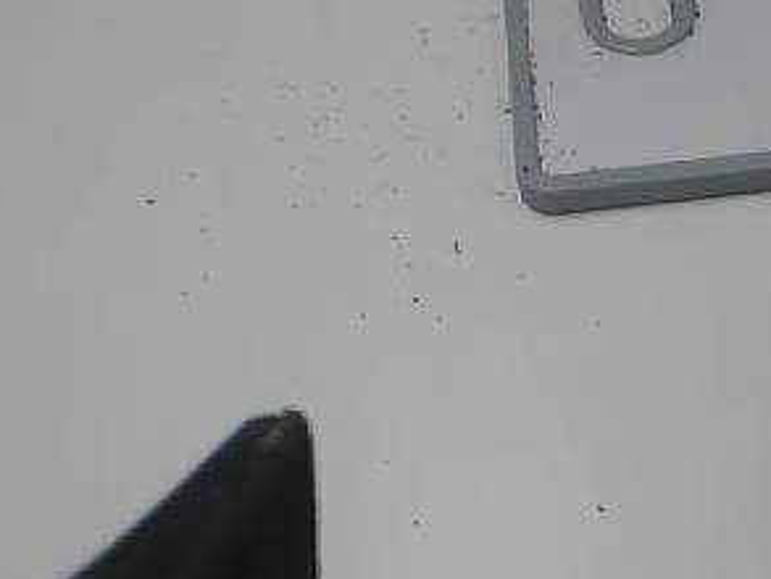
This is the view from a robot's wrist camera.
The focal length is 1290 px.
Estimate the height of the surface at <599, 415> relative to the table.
Its height is 0.0 cm.
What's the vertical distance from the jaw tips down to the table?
The drop is 22.2 cm.
